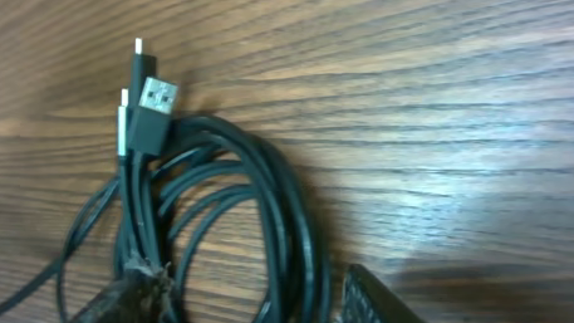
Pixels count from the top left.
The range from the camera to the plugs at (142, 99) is 15.8 centimetres.
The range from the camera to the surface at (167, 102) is 16.4 centimetres.
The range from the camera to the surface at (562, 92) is 12.7 centimetres.
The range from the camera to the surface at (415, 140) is 14.3 centimetres.
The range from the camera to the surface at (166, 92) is 16.3 centimetres.
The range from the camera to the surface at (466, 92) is 13.8 centimetres.
